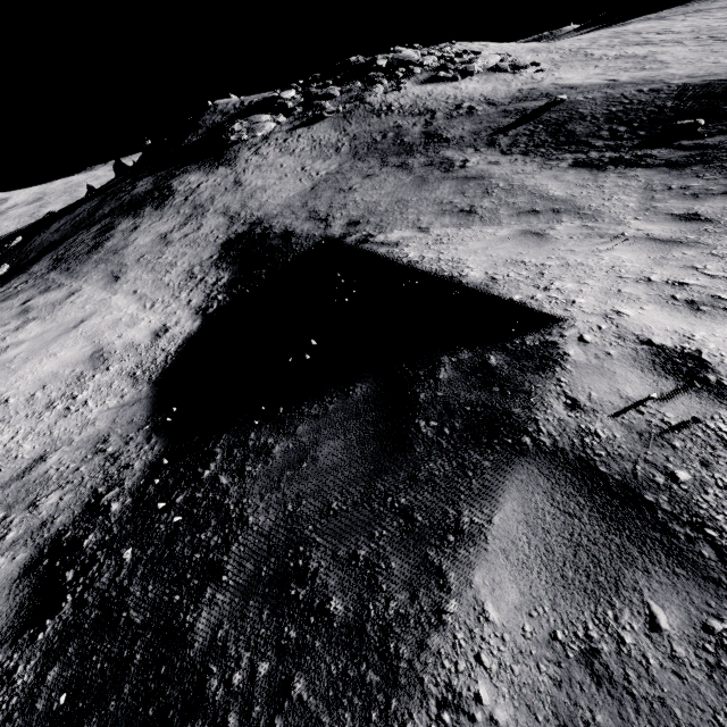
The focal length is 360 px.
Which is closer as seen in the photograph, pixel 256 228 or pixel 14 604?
pixel 14 604

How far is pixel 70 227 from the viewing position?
55.4 ft

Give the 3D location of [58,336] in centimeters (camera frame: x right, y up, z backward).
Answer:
(-639, 56, -762)

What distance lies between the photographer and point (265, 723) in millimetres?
1559

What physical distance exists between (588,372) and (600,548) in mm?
1222

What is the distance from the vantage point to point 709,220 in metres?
4.74

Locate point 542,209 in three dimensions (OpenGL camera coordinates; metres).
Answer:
(3.25, 2.80, -6.60)

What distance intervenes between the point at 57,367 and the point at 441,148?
41.2 ft

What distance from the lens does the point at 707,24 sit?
83.3 ft

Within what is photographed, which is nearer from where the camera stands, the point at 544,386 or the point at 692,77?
the point at 544,386

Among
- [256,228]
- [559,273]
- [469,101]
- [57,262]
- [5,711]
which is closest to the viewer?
[5,711]

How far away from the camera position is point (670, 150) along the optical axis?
25.4 ft

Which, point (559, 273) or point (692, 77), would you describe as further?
point (692, 77)

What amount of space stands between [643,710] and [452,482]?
1.12 meters

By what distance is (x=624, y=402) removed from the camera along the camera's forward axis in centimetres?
220

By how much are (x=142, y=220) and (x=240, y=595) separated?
593 inches

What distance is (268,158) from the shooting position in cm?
1634

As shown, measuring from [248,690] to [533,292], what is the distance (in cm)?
364

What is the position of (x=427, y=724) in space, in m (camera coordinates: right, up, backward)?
(0.24, -1.32, -1.33)

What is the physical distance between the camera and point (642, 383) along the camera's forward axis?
7.47 ft

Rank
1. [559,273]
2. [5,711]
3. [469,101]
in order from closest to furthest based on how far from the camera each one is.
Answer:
[5,711] → [559,273] → [469,101]

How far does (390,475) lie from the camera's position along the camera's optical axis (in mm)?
2424

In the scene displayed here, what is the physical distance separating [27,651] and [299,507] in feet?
6.80
